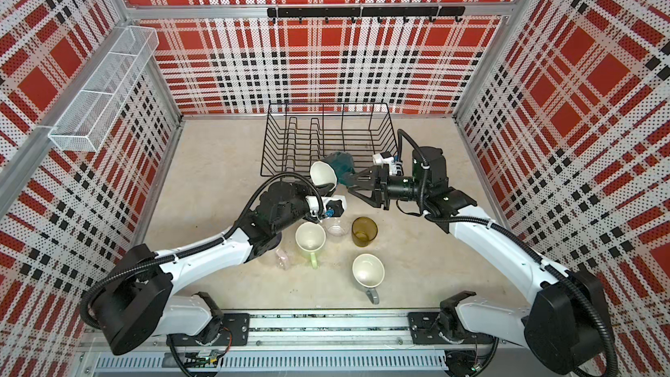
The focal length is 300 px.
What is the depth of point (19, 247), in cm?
58.5
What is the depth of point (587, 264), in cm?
71.1
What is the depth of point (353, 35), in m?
1.009
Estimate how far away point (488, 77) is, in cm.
108.0
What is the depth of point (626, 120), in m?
0.618
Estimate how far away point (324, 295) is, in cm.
80.4
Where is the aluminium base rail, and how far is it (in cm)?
(282, 343), 74.6 cm
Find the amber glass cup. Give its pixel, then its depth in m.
(364, 230), 0.901 m
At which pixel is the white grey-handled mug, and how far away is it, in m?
(368, 270), 0.851 m
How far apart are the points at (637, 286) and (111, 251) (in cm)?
126.3
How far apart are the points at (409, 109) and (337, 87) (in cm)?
32.8
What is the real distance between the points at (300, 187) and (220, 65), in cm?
62.7
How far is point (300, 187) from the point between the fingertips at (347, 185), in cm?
12.2
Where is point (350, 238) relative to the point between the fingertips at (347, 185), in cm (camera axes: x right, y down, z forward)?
2.9, 17.9, 13.9
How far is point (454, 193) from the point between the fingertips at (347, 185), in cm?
24.2
